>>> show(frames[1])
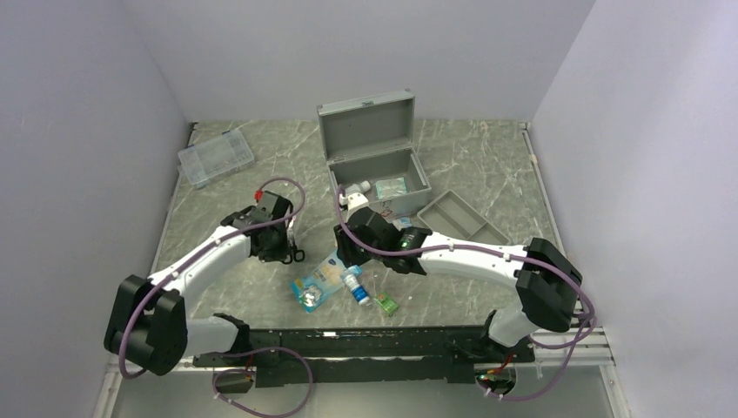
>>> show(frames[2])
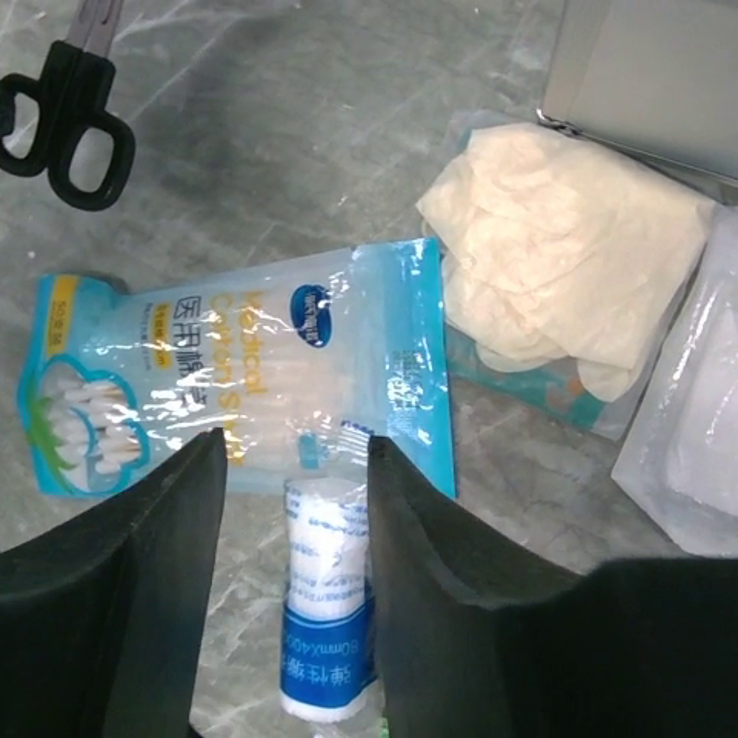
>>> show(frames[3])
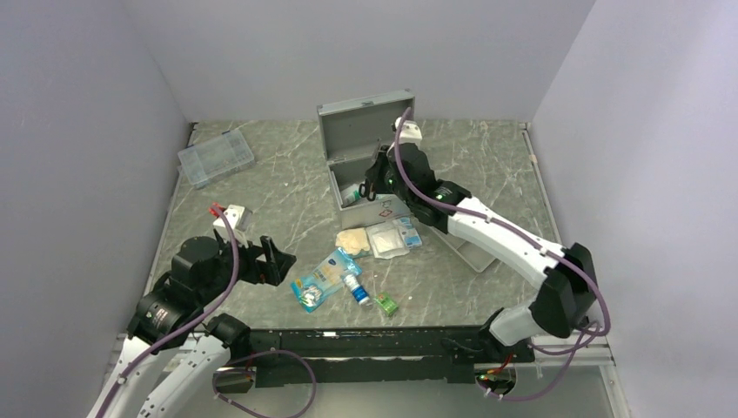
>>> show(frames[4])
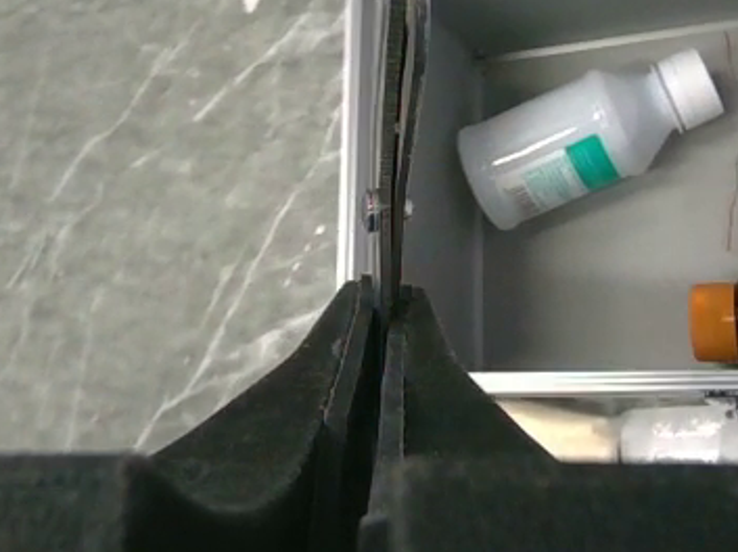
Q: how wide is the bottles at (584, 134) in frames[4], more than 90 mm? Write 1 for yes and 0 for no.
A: 0
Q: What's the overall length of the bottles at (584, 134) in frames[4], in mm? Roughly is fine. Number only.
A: 102
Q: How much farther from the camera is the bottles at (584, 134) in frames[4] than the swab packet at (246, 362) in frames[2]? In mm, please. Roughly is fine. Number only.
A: 103
